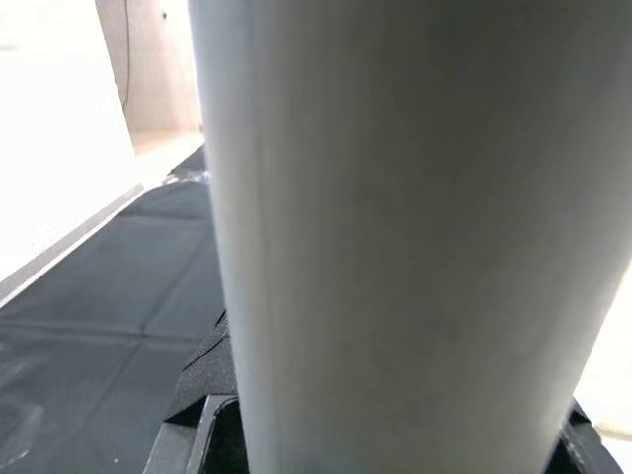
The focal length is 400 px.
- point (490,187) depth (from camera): 42 mm
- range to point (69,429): 281 mm
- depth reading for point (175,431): 64 mm
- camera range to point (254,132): 45 mm
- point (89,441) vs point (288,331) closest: Point (288,331)
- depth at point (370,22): 38 mm
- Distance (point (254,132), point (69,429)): 325 mm
